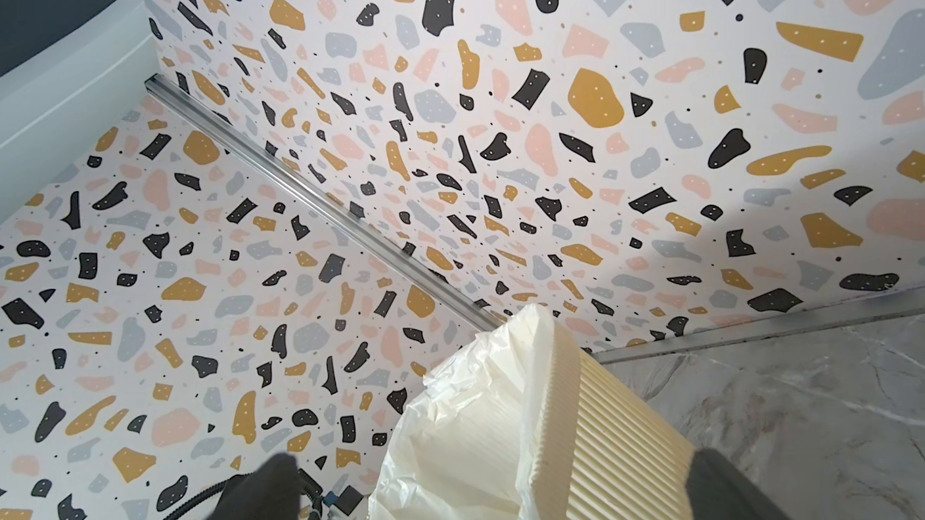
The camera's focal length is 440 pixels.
Operator: From the fingertips, how far forward (along the gripper axis) is the ribbed cream bin located at (x=611, y=456)? Report lengths in centimetres. Answer in a sentence.
Robot: Projected onto the approach axis, the distance from the fingertips to the ribbed cream bin located at (x=611, y=456) comes to 9.4 cm.
Operator: Relative to where the hand is now, is the ribbed cream bin located at (x=611, y=456) left or right? Answer in a sentence.
Robot: With respect to the fingers, the ribbed cream bin located at (x=611, y=456) is located on the right.
